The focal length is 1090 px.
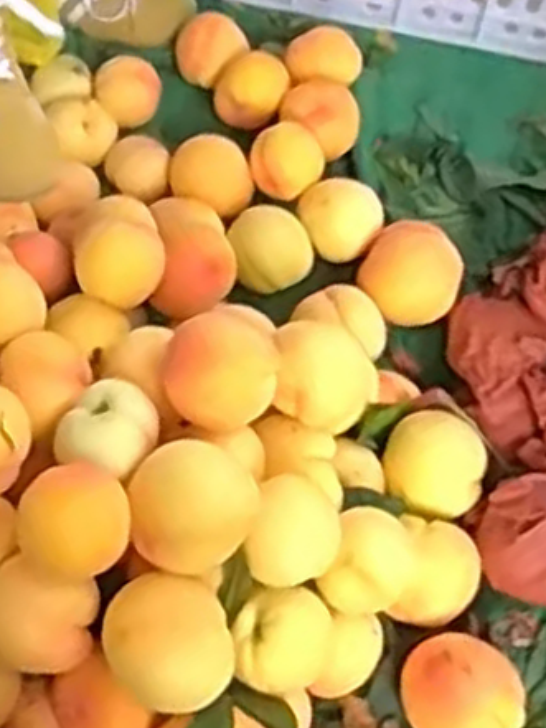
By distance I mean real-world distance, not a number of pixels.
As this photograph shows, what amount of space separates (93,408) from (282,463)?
0.137m

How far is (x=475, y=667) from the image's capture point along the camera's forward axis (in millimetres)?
733

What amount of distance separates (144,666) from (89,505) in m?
0.095

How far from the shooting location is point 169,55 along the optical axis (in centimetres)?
103.8

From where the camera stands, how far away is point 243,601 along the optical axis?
26.75 inches

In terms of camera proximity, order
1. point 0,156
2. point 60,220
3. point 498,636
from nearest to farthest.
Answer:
point 0,156 < point 498,636 < point 60,220

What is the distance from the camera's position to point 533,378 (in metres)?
0.826

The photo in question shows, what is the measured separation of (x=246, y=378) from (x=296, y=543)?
0.343 feet

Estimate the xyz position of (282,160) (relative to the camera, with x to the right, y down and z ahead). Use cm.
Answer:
(0.8, -17.0, 90.9)

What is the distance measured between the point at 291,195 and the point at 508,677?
0.405 metres

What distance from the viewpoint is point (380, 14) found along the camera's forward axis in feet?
3.501

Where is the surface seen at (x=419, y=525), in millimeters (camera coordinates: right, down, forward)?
(98, 108, 773)

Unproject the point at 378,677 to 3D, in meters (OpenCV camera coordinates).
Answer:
(0.068, 0.208, 0.766)

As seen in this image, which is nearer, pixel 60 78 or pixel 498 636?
pixel 498 636

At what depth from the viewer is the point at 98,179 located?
94.5 centimetres

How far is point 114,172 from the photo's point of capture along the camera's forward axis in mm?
941

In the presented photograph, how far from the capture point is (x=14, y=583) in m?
0.642

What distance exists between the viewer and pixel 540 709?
773 millimetres

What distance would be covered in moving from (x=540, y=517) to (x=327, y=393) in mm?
162

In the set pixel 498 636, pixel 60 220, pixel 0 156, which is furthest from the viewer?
pixel 60 220

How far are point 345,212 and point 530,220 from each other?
7.02 inches

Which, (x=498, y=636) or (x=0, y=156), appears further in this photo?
(x=498, y=636)
